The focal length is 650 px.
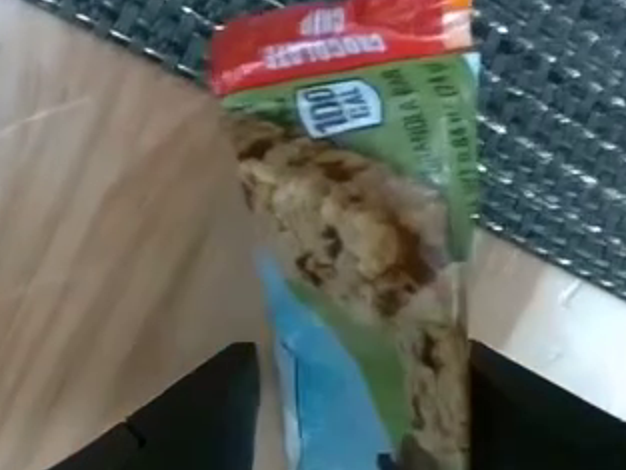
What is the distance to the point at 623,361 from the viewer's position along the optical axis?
0.144 meters

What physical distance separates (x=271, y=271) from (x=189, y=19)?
4.5 cm

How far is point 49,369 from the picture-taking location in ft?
0.370

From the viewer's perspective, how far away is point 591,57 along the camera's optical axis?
125mm

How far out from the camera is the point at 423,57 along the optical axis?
0.295 feet

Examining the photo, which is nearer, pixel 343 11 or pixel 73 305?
pixel 343 11

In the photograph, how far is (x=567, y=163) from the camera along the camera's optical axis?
0.423 feet

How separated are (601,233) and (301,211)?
7.7 cm

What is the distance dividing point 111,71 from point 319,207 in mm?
45

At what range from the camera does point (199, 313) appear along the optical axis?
0.385ft

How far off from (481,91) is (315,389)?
64mm

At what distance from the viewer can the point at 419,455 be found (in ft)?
0.299

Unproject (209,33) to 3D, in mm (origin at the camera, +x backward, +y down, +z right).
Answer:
(-107, -33, -17)

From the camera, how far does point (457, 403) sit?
0.291ft

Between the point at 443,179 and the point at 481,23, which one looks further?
the point at 481,23

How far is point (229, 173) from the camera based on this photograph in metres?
0.113

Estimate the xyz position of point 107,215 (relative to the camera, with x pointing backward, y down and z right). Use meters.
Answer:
(-0.110, -0.003, -0.035)

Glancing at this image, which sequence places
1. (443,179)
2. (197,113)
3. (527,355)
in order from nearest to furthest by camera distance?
(443,179), (197,113), (527,355)

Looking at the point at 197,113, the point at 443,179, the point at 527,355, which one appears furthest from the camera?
the point at 527,355

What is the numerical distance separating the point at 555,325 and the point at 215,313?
0.072 m

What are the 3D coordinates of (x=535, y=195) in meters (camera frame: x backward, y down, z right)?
(-0.129, -0.008, 0.044)

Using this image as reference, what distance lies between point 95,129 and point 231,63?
0.028 m

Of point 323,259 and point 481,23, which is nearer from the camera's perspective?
point 323,259
